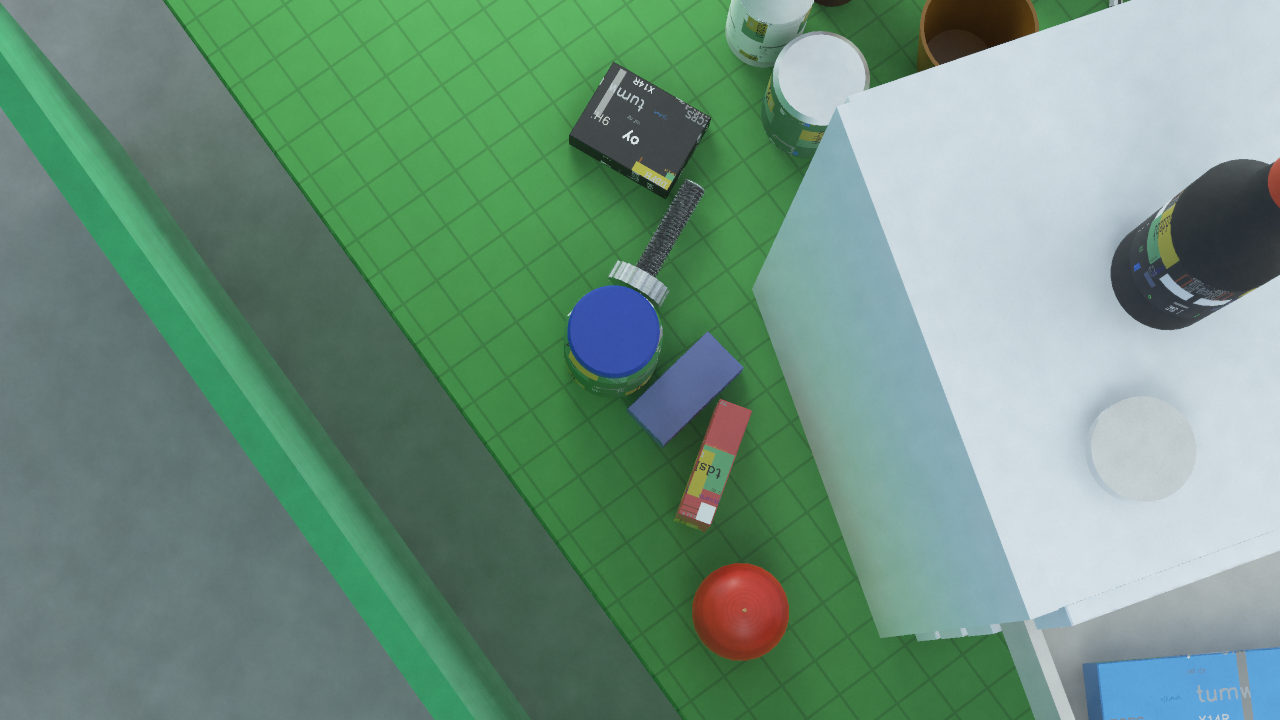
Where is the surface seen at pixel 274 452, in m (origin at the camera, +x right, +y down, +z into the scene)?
(-0.226, 0.057, 1.302)

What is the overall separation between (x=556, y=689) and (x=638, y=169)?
799 mm

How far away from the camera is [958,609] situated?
128.9cm

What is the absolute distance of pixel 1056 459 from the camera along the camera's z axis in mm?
1118

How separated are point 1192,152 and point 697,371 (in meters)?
0.575

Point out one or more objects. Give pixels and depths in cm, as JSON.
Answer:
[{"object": "bolt", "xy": [659, 247], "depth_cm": 165.0}, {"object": "block", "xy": [685, 389], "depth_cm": 164.4}]

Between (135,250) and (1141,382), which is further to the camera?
(135,250)

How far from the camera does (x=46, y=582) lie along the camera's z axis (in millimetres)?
2274

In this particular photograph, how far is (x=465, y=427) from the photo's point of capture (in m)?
2.313

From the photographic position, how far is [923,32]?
1613mm

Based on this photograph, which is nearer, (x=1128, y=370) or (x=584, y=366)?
(x=1128, y=370)

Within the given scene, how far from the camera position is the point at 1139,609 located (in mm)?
1316

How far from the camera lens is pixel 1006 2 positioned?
1644mm

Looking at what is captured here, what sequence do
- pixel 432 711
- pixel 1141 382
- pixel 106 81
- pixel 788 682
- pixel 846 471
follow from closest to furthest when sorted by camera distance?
pixel 1141 382 < pixel 432 711 < pixel 846 471 < pixel 788 682 < pixel 106 81

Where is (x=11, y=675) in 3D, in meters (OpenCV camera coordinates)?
(-0.673, 0.338, 2.258)

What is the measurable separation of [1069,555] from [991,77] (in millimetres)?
262

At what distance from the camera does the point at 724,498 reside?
1655 mm

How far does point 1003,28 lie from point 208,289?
745 millimetres
